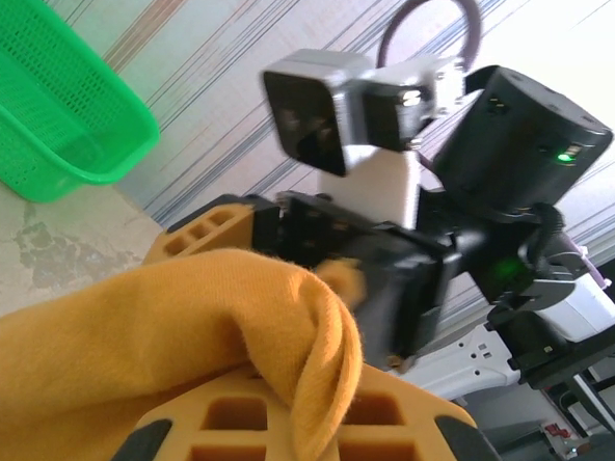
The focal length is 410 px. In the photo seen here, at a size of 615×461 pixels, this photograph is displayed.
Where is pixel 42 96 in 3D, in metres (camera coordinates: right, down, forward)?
(-0.396, -0.201, 0.583)

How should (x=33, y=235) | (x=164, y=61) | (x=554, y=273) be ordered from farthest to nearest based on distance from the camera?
1. (x=164, y=61)
2. (x=33, y=235)
3. (x=554, y=273)

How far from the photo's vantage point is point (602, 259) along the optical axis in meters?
0.78

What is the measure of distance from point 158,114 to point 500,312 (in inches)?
22.32

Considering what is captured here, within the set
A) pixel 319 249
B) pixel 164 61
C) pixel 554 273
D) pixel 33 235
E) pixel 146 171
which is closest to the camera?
pixel 319 249

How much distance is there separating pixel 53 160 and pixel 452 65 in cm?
40.3

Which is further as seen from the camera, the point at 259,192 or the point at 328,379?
the point at 259,192

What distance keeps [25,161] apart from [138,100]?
0.24 meters

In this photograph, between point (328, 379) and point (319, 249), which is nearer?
point (328, 379)

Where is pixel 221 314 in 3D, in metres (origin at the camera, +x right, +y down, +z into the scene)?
(-0.015, 0.015, 0.071)

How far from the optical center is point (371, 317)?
128 mm

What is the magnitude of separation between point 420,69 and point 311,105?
0.04 meters

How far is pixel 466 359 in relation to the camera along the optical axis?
0.46m

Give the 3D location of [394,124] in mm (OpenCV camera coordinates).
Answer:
(30, -37, 142)

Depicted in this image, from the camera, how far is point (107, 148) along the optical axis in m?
0.60

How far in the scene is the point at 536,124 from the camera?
17.8 cm

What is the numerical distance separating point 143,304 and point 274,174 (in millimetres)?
627

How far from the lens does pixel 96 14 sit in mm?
570

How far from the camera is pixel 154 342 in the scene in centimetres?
7.4

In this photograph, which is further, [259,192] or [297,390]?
[259,192]

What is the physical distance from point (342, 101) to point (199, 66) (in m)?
0.54

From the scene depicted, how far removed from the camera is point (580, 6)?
0.58m

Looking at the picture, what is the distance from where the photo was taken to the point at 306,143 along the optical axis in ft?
0.53
